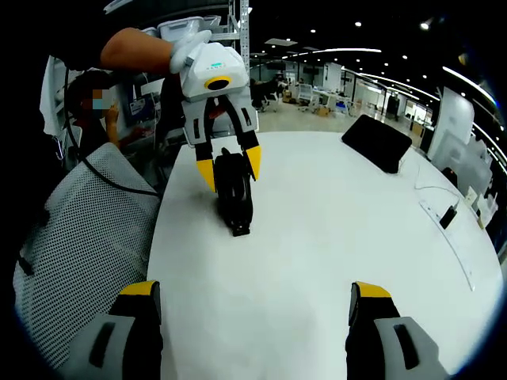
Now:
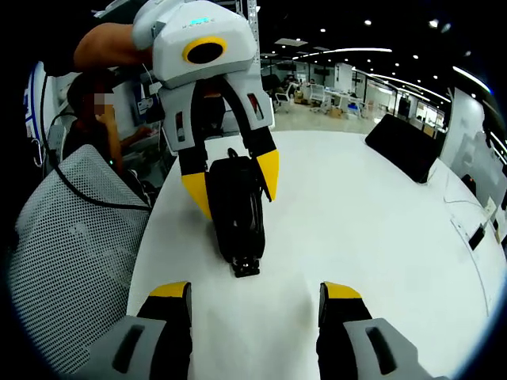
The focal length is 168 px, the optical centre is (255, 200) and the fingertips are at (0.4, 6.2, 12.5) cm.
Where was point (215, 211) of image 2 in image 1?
[219, 187]
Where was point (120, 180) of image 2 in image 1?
[135, 171]
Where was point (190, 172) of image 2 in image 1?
[203, 159]
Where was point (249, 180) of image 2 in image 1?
[242, 165]
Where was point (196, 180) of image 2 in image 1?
[206, 164]
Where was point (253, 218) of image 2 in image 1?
[245, 192]
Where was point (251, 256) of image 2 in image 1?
[243, 220]
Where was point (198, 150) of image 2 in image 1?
[208, 145]
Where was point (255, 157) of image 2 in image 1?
[245, 150]
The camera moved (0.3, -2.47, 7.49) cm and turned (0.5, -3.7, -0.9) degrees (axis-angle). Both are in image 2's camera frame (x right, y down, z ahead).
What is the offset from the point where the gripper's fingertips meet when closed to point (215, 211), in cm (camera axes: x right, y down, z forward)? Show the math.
Match in image 1: (219, 187)
Lens distortion: small
Without the rotation = (219, 187) rotated by (-0.5, 3.7, 0.9) degrees = (230, 188)
Shift in y = 188 - 211 = -23 px
Pixels from centre = 188 - 200 = -12 px
Depth = (focal length * move down - pixels from centre * move ahead) / shift = (168 * (-2.47) - (-12) * 7.49) / (-23) = (-414.96 - (-89.88)) / (-23) = -325.08 / (-23) = 14.1 cm
Right of the camera = (x - centre x) * depth / focal length = (215 - 255) * 14.1 / 168 = -3.4 cm
Down from the camera = (y - centre y) * depth / focal length = (211 - 200) * 14.1 / 168 = 0.9 cm
From the fingertips = (right, down, depth) - fingertips = (-3.4, 0.9, 14.1) - (0.4, 6.2, 12.5) = (-3.8, -5.3, 1.6) cm
Between the fingers? no
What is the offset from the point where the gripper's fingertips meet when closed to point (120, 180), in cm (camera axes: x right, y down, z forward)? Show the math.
Match in image 1: (135, 171)
Lens distortion: too large to triangulate
Depth: about 21.0 cm
Right of the camera: about -22.3 cm
Down from the camera: about -3.4 cm
From the fingertips = (right, down, depth) - fingertips = (-22.3, -3.4, 21.0) - (0.4, 6.2, 12.5) = (-22.7, -9.6, 8.5) cm
Between the fingers? no
